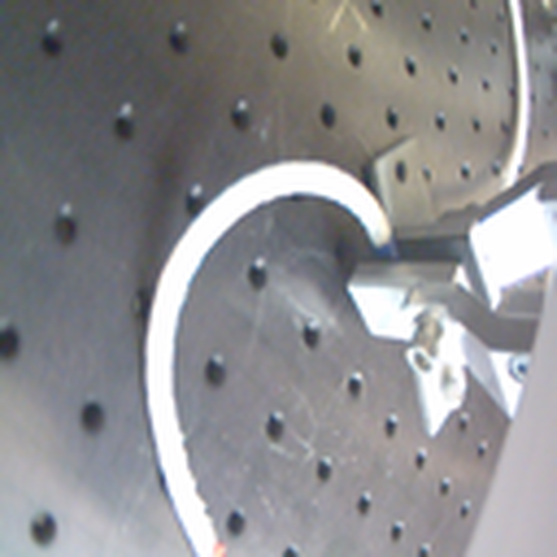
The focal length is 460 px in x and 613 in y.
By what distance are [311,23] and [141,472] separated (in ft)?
0.392

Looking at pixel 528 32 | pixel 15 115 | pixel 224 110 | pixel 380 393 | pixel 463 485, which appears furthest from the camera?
pixel 528 32

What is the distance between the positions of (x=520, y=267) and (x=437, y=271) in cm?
3.0

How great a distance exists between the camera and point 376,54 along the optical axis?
0.168m

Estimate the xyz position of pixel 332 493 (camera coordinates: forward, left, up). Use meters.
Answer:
(0.149, -0.020, -0.056)

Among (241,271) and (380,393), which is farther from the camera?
(380,393)

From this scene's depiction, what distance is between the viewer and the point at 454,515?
19.7cm

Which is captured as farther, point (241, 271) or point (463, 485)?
point (463, 485)

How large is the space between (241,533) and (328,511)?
0.035 meters

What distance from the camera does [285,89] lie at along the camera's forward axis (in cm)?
14.1

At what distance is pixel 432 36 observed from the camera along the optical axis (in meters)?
0.192

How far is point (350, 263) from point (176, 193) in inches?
2.58

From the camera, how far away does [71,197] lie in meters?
0.102

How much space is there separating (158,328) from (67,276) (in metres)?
0.024

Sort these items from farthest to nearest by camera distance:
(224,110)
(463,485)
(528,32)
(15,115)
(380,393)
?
(528,32)
(463,485)
(380,393)
(224,110)
(15,115)

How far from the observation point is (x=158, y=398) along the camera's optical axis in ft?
0.347

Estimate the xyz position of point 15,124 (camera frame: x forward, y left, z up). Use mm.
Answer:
(94, 61, 27)

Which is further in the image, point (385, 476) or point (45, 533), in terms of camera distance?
point (385, 476)

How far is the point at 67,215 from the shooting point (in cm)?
10.2

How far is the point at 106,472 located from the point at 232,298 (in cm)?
5.0

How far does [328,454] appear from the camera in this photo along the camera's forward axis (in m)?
0.149

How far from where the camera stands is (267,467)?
0.134m

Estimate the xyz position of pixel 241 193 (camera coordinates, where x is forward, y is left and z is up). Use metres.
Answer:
(0.114, 0.008, 0.016)
